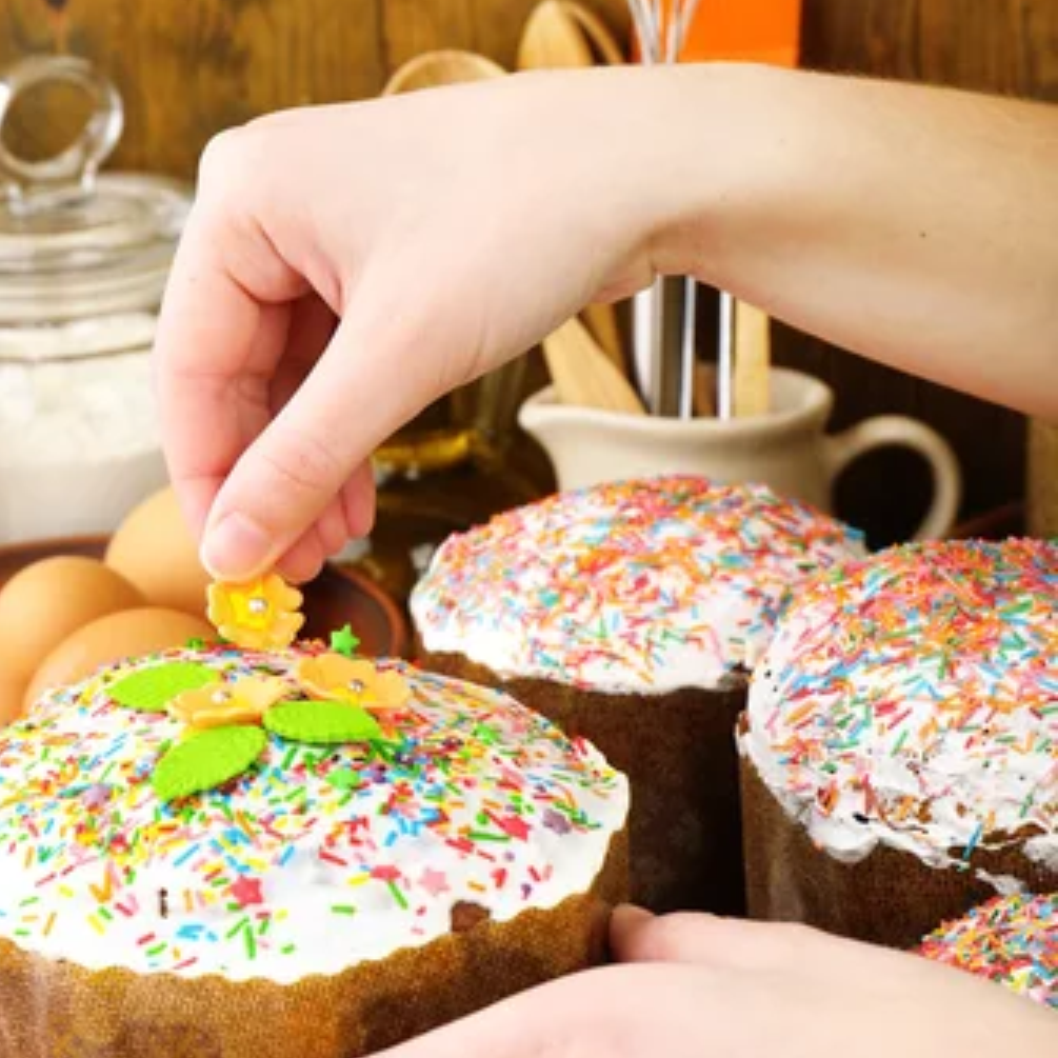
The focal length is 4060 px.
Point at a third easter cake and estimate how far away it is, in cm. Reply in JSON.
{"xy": [636, 642], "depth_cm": 102.9}
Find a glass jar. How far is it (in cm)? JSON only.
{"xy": [39, 323], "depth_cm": 128.5}
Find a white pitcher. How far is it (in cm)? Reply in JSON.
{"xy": [740, 446], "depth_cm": 118.1}
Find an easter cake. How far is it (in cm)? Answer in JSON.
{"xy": [228, 955], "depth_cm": 83.5}
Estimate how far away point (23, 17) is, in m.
1.361
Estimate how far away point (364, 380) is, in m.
0.913
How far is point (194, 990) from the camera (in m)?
0.835
